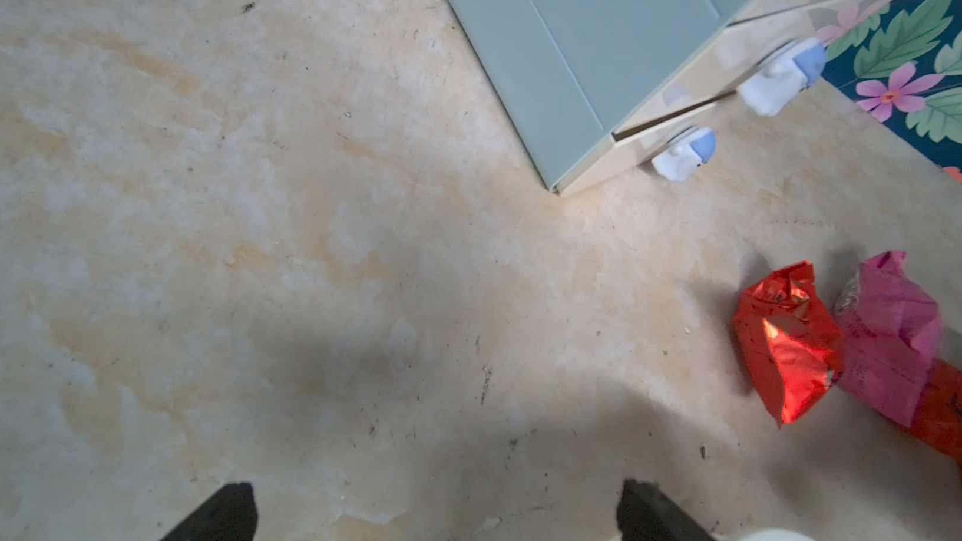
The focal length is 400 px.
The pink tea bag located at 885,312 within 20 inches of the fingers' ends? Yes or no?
yes
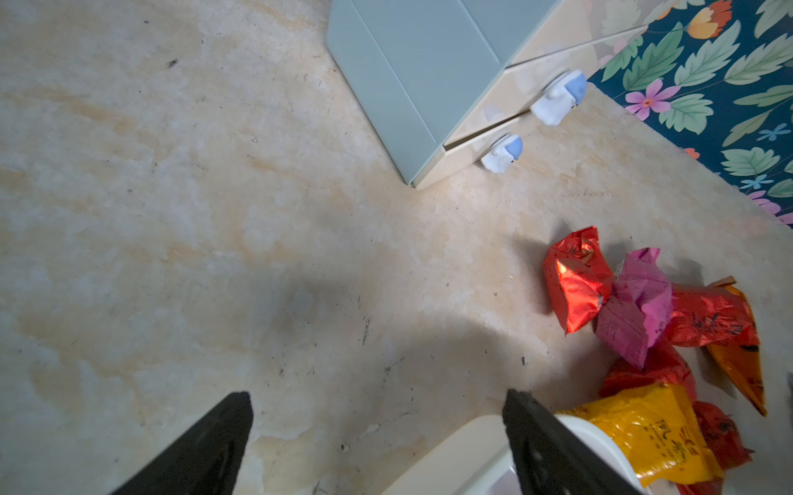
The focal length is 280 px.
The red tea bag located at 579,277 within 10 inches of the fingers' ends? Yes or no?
yes
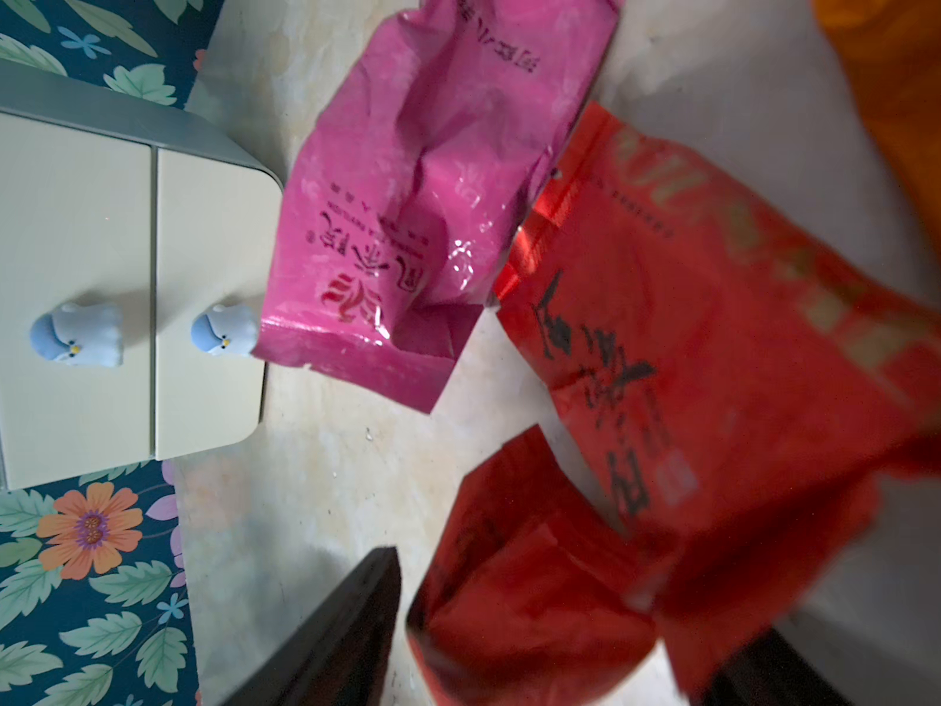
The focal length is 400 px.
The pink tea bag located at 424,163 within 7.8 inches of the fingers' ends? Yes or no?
yes
